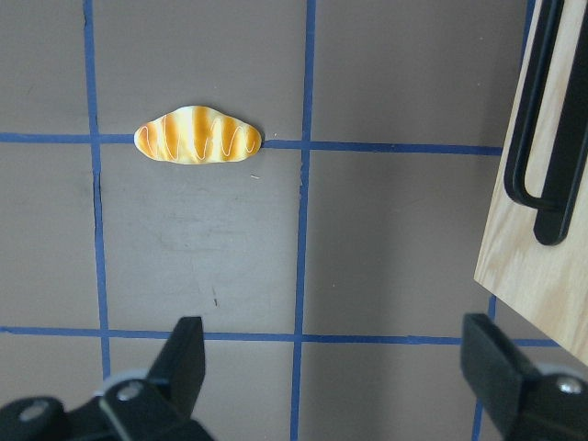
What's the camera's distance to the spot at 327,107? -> Its depth is about 47.8 cm.
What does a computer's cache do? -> It keeps frequently used data close at hand so it can be accessed faster.
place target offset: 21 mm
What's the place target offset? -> 21 mm
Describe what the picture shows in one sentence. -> A gripper's view of a grey surface marked with a blue grid, with a toy bread roll at upper left and a light wood board with a black handle at right.
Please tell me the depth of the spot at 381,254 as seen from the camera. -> Approximately 51.2 cm.
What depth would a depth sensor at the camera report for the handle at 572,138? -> 27.6 cm, roughly.
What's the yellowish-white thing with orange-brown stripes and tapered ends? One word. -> Bread
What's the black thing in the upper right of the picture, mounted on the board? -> A black handle
